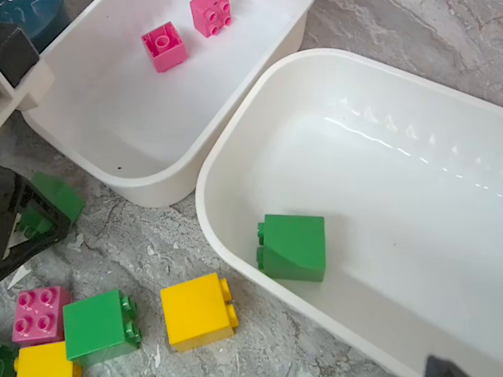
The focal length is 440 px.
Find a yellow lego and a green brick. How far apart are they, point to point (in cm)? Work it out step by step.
Yellow lego: pixel (202, 321), depth ≈ 27.3 cm
Green brick: pixel (290, 235), depth ≈ 28.6 cm
Difference across the image ≈ 7.4 cm
Depth difference = 28.6 − 27.3 = 1.3 cm
Straight-line distance = √(difference across the image² + depth difference²) = √(7.4² + 1.3²) = 7.5 cm
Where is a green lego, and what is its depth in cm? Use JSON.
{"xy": [100, 321], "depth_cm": 28.4}
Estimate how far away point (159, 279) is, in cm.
32.3
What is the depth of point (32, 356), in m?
0.297
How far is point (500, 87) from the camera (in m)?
0.352
